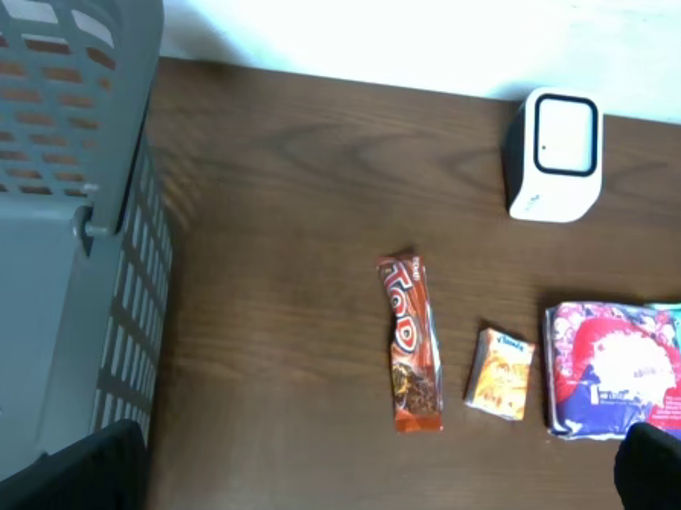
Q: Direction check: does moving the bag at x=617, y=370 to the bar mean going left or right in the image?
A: Left
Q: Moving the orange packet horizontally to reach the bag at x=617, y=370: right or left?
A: Right
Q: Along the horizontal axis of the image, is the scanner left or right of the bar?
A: Right
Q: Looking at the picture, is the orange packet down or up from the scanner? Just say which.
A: Down
